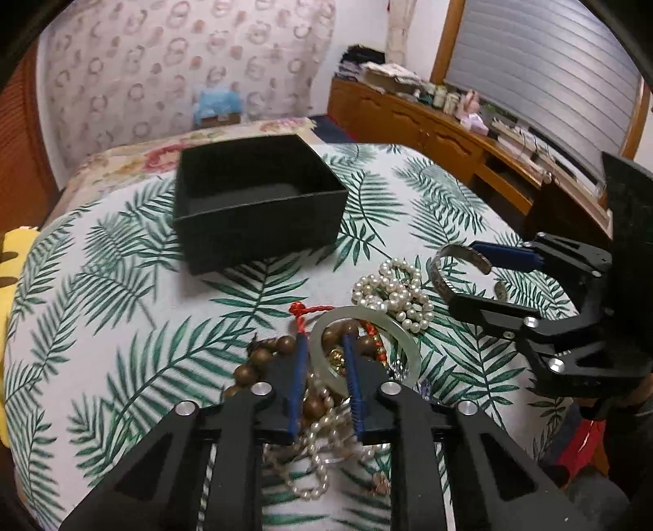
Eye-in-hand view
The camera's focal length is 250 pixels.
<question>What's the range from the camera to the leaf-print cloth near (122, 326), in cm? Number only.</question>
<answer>13.8</answer>
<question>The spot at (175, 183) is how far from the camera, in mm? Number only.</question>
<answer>156</answer>
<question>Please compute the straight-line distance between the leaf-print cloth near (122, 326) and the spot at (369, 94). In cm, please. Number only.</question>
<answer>196.4</answer>
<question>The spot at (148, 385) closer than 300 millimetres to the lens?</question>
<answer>Yes.</answer>
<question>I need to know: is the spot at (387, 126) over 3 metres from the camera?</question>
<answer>No.</answer>
